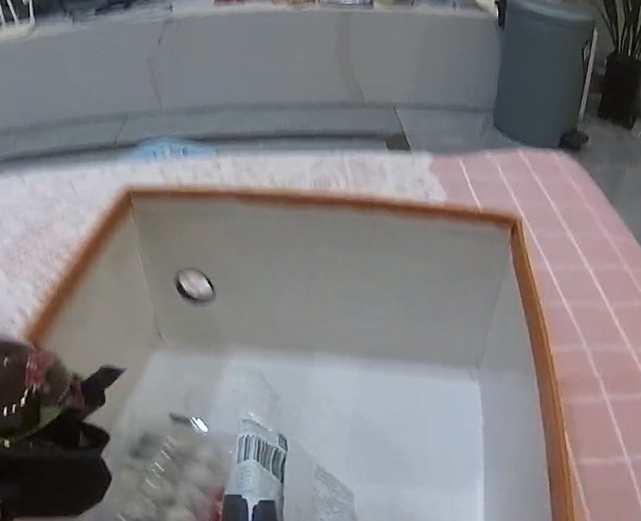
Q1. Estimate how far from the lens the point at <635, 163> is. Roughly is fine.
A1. Its depth is about 154 centimeters.

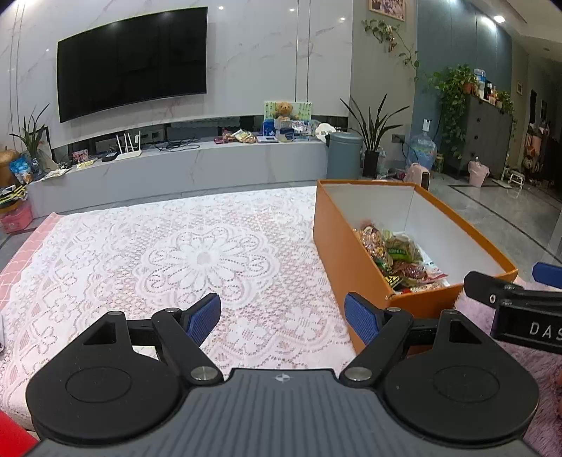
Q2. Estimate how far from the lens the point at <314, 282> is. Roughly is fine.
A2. Its depth is about 40 centimeters.

